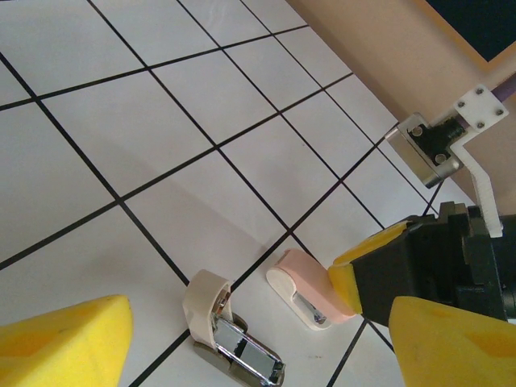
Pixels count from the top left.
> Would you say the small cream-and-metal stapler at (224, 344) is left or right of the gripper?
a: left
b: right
a
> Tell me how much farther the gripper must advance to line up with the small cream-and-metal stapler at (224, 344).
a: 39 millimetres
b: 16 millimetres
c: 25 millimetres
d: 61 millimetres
d
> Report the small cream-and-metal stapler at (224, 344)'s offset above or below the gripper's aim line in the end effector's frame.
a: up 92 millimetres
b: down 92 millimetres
b
